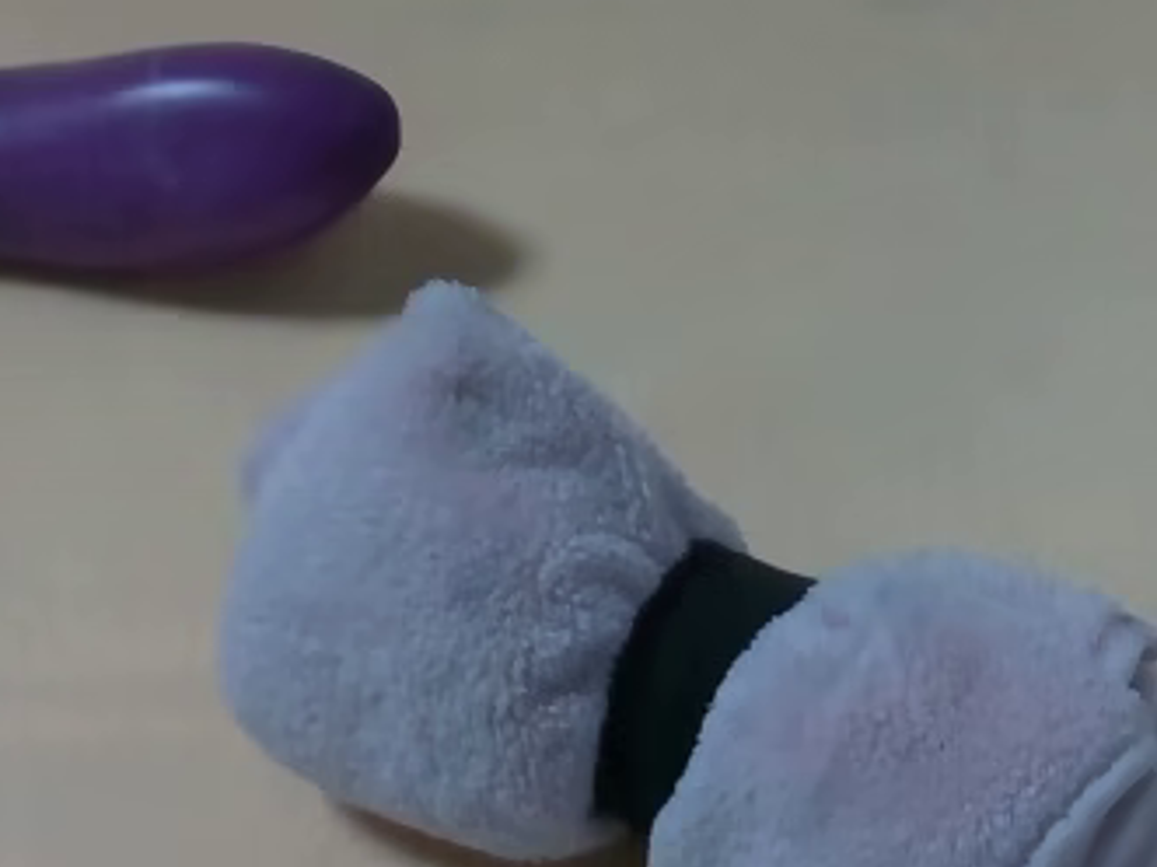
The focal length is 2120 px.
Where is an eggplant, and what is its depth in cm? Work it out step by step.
Location: (169, 159)
Opposite edges: (56, 66), (71, 271)
Size in the image = √((71 - 56)² + (271 - 66)²) = 206 px
Physical size ≈ 4.8 cm
Depth = focal length × physical size / size in the image = 2120 × 4.8 / 206 = 49.4 cm
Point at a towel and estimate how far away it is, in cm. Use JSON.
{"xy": [907, 777], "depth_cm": 33.8}
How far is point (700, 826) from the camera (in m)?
0.35
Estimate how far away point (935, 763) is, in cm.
33.8
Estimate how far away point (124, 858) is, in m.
0.43
